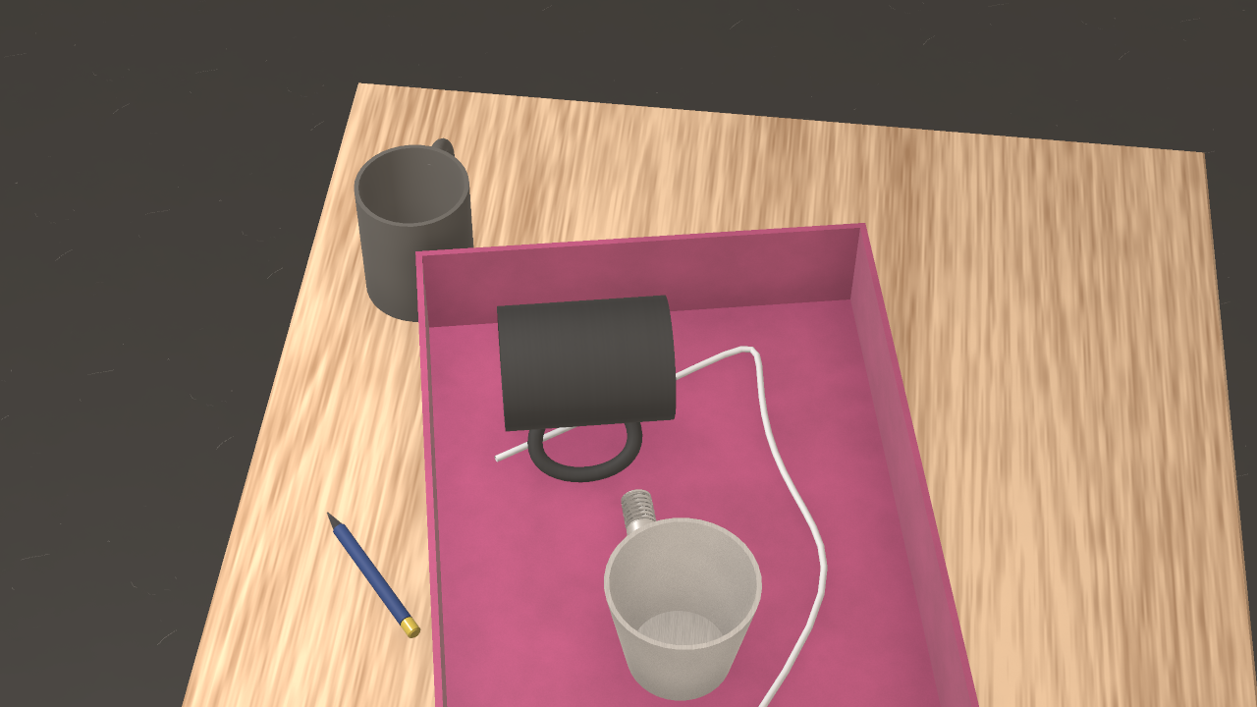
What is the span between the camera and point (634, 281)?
1.414 meters

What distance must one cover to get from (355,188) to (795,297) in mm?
310

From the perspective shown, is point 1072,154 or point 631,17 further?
point 631,17

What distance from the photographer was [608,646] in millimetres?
1267

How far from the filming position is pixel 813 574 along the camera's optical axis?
1302 millimetres

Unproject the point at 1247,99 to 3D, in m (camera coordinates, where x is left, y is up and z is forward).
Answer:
(-0.731, 0.300, 2.470)

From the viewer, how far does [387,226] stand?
1.368 metres

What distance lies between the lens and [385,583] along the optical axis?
1.288m

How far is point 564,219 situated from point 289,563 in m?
0.342

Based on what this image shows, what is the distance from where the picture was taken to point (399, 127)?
156.1 centimetres

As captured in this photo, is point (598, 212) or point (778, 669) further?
point (598, 212)

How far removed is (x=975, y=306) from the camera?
4.761 ft

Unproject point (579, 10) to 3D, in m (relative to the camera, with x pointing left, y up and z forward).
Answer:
(0.060, 0.420, 2.561)

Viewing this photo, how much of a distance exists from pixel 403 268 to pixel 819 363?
28.7cm

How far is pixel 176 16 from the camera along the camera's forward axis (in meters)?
2.547

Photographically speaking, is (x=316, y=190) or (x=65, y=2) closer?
(x=316, y=190)

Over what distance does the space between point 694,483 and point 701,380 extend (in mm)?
86
